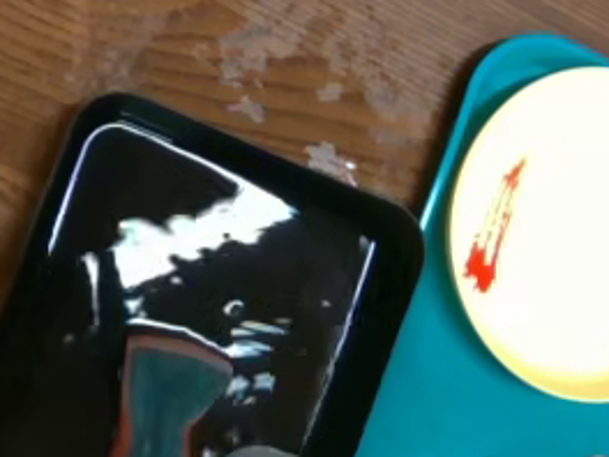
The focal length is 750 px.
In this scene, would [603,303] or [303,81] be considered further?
[603,303]

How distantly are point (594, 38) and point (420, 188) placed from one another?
144 millimetres

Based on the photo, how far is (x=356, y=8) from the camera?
0.42 m

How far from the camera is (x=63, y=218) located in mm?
364

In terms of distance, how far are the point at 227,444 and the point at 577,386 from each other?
208mm

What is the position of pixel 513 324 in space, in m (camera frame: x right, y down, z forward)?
(0.117, 0.055, 0.448)

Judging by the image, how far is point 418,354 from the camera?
0.43 m

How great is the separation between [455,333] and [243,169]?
0.15 metres

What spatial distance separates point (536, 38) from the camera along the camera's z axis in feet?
1.47

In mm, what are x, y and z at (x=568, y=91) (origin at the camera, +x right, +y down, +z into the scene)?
(149, -79, 454)

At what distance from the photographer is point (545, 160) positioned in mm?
455

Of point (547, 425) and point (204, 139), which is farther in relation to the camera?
point (547, 425)

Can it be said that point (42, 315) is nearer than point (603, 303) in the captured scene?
Yes

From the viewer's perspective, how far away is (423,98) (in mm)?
433

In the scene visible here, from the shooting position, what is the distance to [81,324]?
0.37 m

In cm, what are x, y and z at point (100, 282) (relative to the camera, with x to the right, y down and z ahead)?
(-10.4, 2.8, 37.1)

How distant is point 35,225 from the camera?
349mm

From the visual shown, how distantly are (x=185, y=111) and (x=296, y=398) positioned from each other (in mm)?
163

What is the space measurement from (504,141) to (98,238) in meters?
0.23

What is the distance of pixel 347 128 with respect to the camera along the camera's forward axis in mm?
418

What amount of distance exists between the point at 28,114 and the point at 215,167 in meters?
0.10
